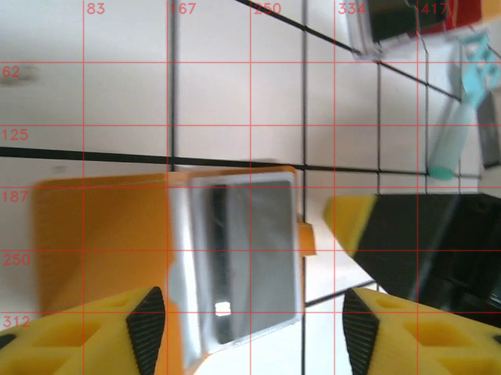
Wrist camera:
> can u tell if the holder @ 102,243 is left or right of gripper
left
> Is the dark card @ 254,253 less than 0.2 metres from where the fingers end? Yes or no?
yes
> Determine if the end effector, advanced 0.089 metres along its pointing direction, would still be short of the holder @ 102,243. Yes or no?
no
